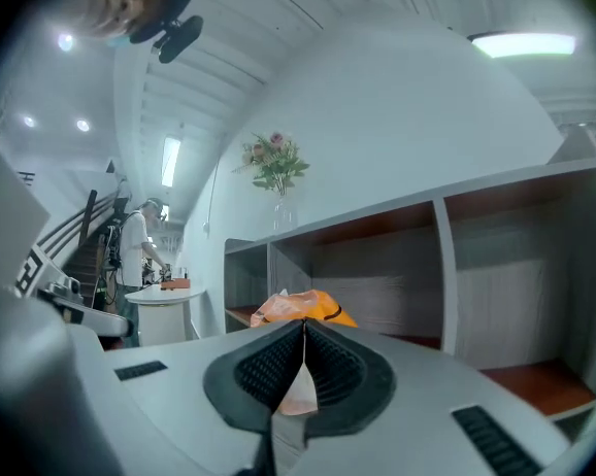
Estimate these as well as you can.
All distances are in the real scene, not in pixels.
d(the spot at (384, 124), the spot at (360, 121))	81 mm
sensor-to-spot at (167, 299) distance	727 mm
the spot at (174, 154)–the spot at (255, 215) distance	1919 mm
far object the spot at (360, 121) vs the spot at (255, 215)	The spot at (255, 215)
farther from camera (the spot at (384, 124) vs the spot at (427, 161))	The spot at (384, 124)
3D dist the spot at (427, 161) to the spot at (167, 299)	1239 mm
